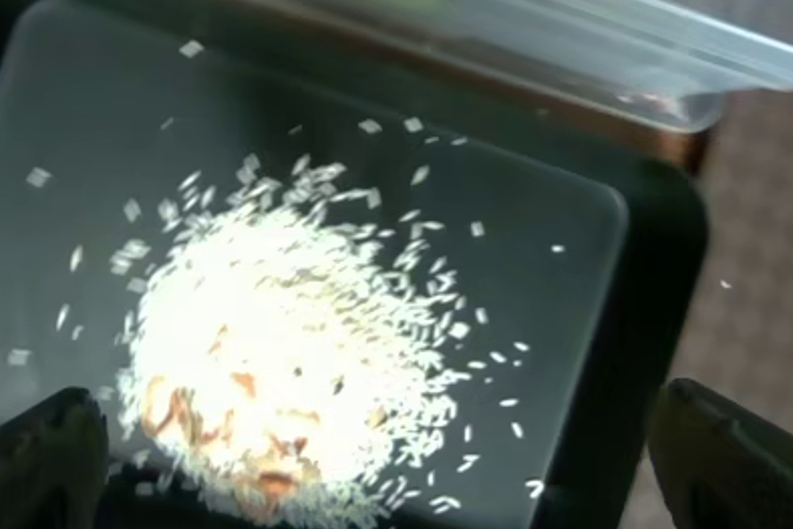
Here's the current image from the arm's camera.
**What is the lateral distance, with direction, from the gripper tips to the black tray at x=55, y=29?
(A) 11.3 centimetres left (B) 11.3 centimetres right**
A

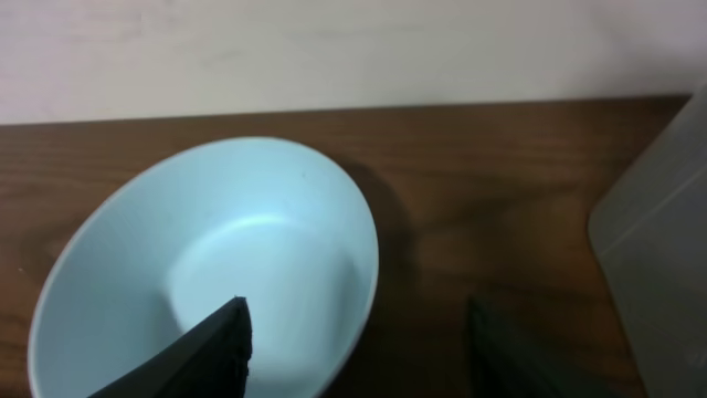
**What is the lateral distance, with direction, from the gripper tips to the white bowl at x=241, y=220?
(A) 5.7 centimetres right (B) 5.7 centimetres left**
B

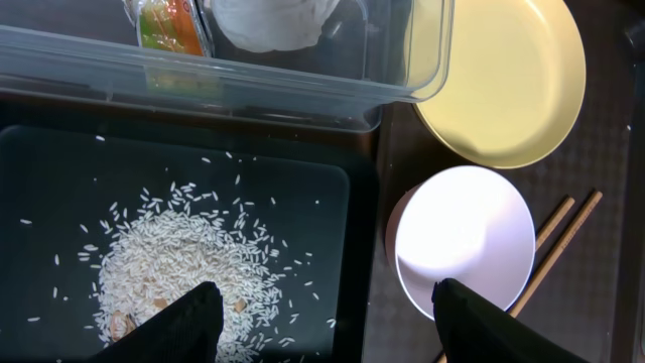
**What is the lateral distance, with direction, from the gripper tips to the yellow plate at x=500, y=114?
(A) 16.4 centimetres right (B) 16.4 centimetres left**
A

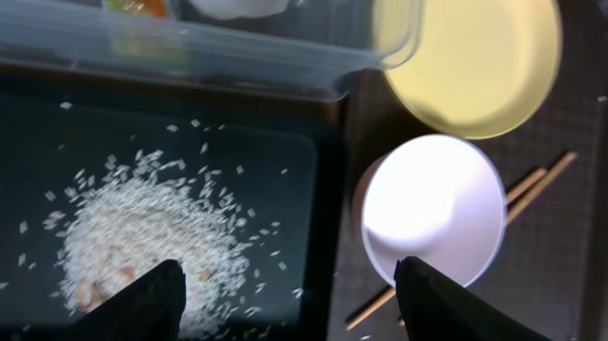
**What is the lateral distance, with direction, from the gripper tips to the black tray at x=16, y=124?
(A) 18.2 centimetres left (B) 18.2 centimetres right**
A

